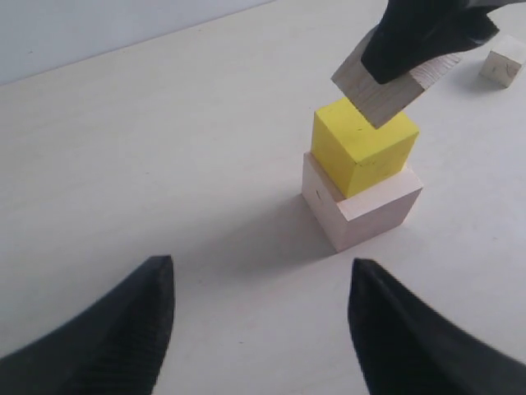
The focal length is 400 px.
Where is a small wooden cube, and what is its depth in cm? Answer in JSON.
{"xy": [351, 221], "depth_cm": 35.5}
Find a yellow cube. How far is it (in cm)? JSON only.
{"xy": [357, 154], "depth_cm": 31.1}
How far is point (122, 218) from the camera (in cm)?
45.1
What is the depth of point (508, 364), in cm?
6.9
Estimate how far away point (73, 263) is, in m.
0.425
